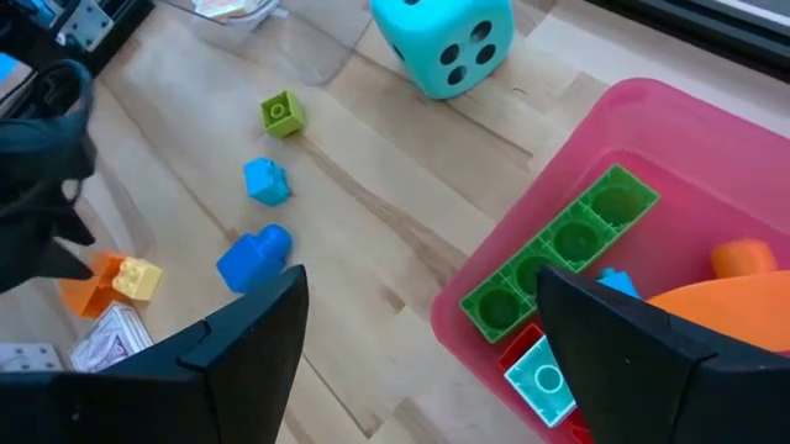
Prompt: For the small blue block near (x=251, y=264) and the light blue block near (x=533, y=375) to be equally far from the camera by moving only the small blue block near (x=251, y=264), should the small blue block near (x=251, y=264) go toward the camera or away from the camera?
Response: toward the camera

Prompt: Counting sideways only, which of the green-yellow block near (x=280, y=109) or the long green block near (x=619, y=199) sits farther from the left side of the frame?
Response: the long green block

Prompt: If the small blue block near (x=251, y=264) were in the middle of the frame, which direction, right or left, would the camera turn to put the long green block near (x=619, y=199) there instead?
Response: right

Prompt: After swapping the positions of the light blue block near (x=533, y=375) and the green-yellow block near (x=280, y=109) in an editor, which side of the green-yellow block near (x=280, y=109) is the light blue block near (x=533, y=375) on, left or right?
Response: left

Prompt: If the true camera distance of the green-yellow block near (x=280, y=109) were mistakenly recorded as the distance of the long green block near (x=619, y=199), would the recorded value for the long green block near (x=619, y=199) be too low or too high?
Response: too high

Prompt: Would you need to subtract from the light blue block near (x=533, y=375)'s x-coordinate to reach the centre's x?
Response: yes

